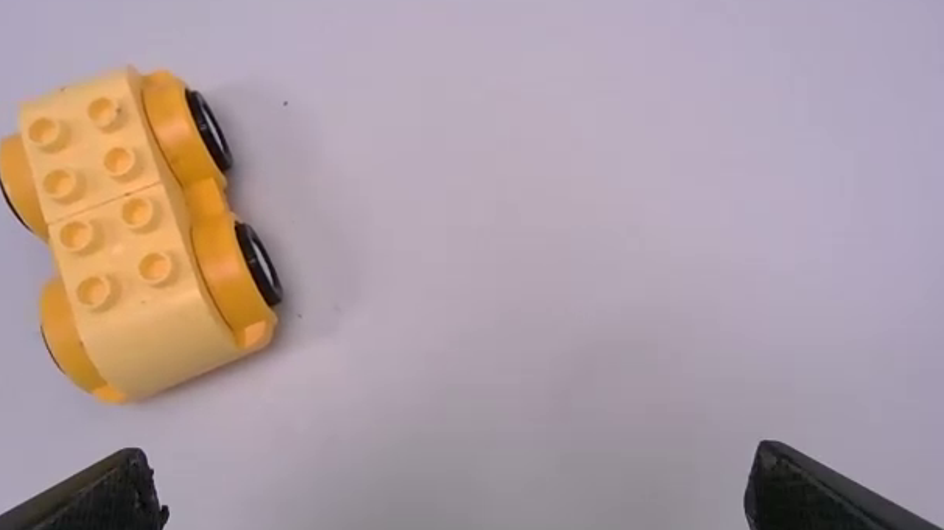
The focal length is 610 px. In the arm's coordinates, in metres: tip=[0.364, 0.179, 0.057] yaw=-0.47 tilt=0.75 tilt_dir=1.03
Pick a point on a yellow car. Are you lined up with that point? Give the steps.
Yellow car: pixel (132, 235)
Going straight down, the gripper lands at: (435, 462)
Offset right in the picture ≈ -0.079 m
Offset up in the picture ≈ 0.059 m
Picture right, in the arm's axes = (cos(yaw), sin(yaw)) = (cos(-0.47), sin(-0.47)) = (0.892, -0.453)
Picture up, in the arm's axes = (-sin(yaw), cos(yaw)) = (0.453, 0.892)
Move = offset right × picture right + offset up × picture up = -0.079 × (0.892, -0.453) + 0.059 × (0.453, 0.892) = (-0.044, 0.088) m
Target = tip + move = (0.364, 0.179) + (-0.044, 0.088) = (0.320, 0.267) m
Distance to move = √((-0.044)² + 0.088²) = 0.098 m
Lined up (within 0.02 m)? 0.098 ≥ 0.02, so no
